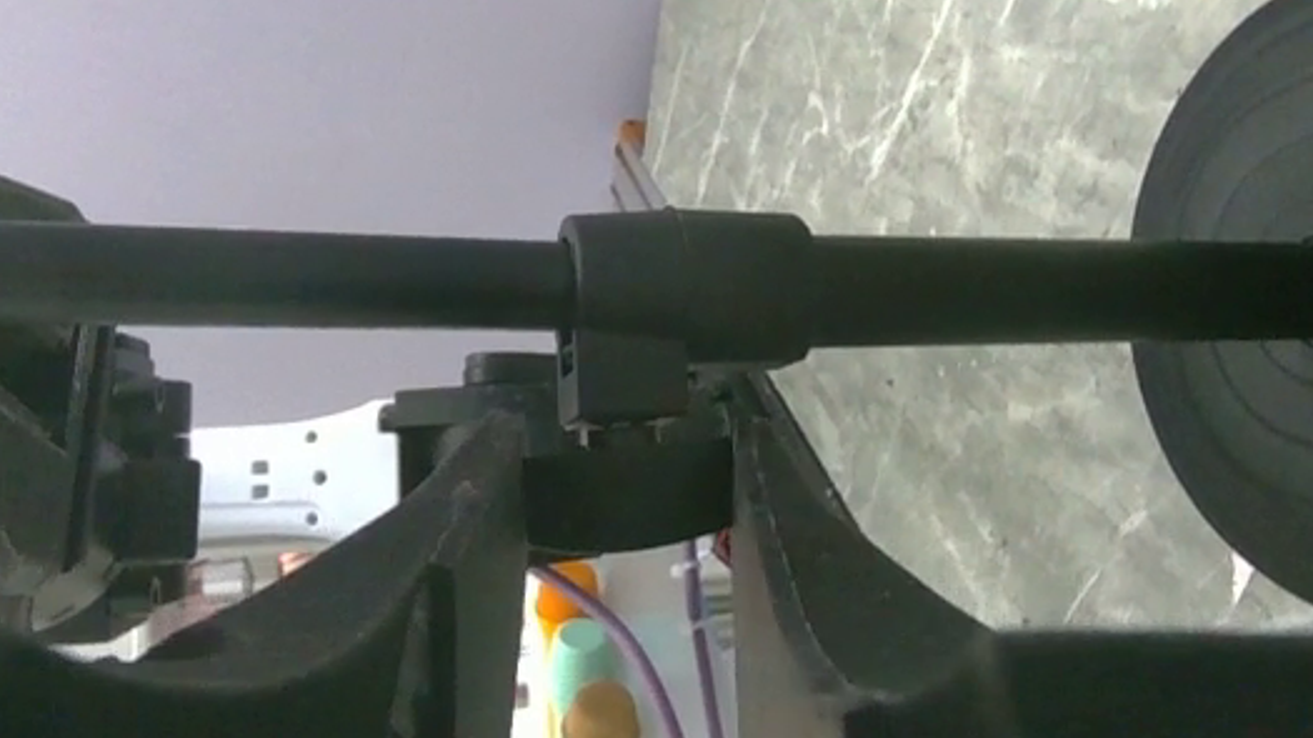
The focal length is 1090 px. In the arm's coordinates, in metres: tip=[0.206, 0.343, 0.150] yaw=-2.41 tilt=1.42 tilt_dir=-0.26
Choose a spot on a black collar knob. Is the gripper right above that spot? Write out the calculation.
Black collar knob: at (623, 479)
Spot straight below the gripper: (635, 433)
Error right in the picture ~ 0.008 m
Error up in the picture ~ -0.006 m
Picture right, in the arm's axes = (cos(yaw), sin(yaw)) = (cos(-2.41), sin(-2.41)) = (-0.744, -0.668)
Picture up, in the arm's axes = (-sin(yaw), cos(yaw)) = (0.668, -0.744)
Move = error right * picture right + error up * picture up = 0.008 * (-0.744, -0.668) + (-0.006) * (0.668, -0.744) = (-0.010, -0.001) m
Target = tip + move = (0.206, 0.343) + (-0.010, -0.001) = (0.196, 0.342) m
Length of the move = sqrt((-0.010)**2 + (-0.001)**2) = 0.010 m
Lined up (within 0.02 m)? 0.010 < 0.02, so yes
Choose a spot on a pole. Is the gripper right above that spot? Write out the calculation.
Pole: at (298, 273)
Spot straight below the gripper: (635, 433)
Error right in the picture ~ 0.003 m
Error up in the picture ~ 0.020 m
Picture right, in the arm's axes = (cos(yaw), sin(yaw)) = (cos(-2.41), sin(-2.41)) = (-0.744, -0.668)
Picture up, in the arm's axes = (-sin(yaw), cos(yaw)) = (0.668, -0.744)
Move = error right * picture right + error up * picture up = 0.003 * (-0.744, -0.668) + 0.020 * (0.668, -0.744) = (0.011, -0.017) m
Target = tip + move = (0.206, 0.343) + (0.011, -0.017) = (0.217, 0.326) m
Length of the move = sqrt(0.011**2 + (-0.017)**2) = 0.02025 m
Lined up (within 0.02 m)? 0.02025 >= 0.02, so no
